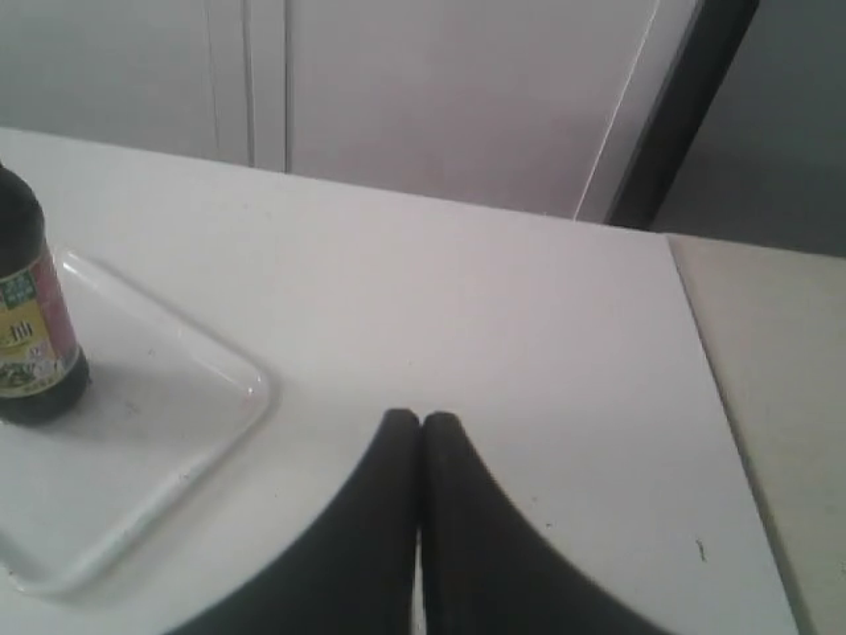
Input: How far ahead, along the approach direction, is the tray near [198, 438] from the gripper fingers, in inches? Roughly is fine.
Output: 11 in
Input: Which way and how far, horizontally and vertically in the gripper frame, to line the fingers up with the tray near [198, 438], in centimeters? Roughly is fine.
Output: left: 15 cm, then down: 18 cm
